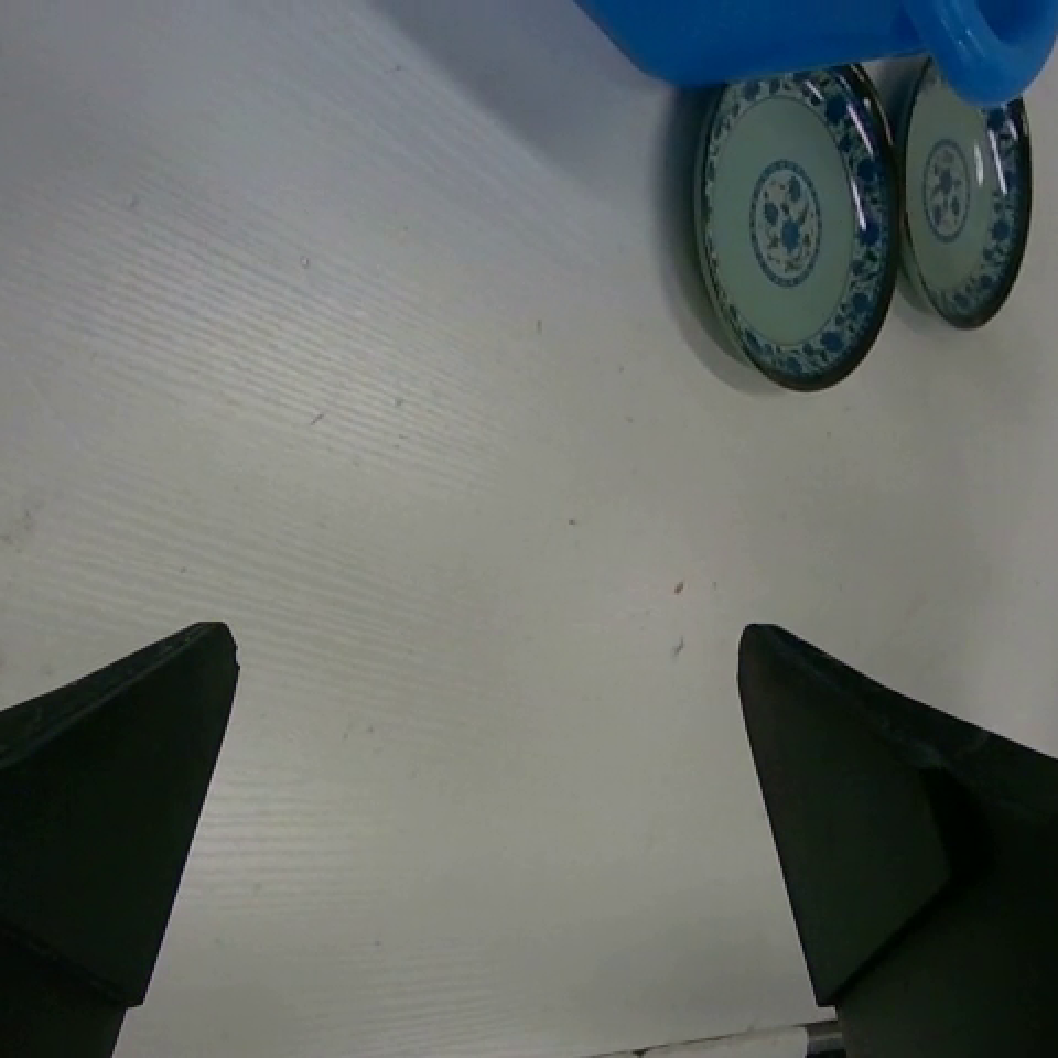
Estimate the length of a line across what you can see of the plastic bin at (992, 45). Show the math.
True span ≈ 13.1 cm
Edges: (629, 52), (1048, 52)
Apparent span = 1048 − 629 = 419 px
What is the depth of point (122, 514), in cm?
22.1
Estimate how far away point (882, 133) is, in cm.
39.6
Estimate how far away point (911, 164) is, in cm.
43.3
